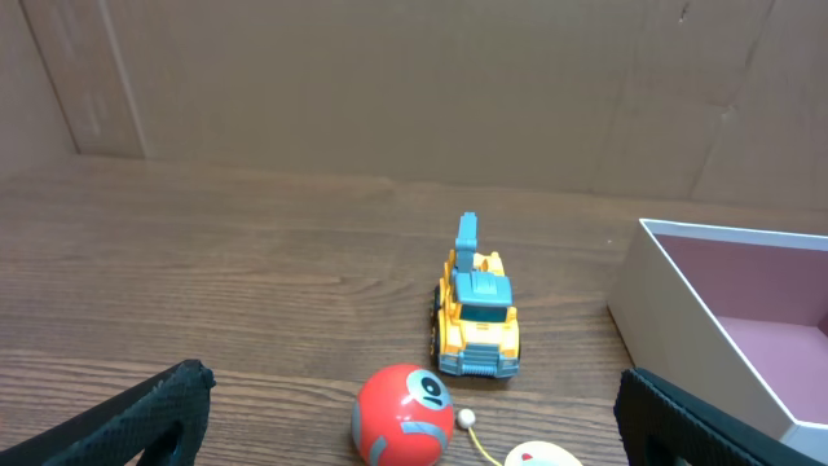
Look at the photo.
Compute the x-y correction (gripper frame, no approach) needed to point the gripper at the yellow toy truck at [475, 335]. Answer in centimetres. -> right by 4.1 centimetres / down by 11.6 centimetres
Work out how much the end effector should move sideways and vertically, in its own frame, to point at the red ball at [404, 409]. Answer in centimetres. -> left by 0.5 centimetres / down by 10.7 centimetres
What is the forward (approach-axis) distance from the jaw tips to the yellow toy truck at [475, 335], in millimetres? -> about 156 millimetres
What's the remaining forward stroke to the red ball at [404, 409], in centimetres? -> about 8.6 centimetres
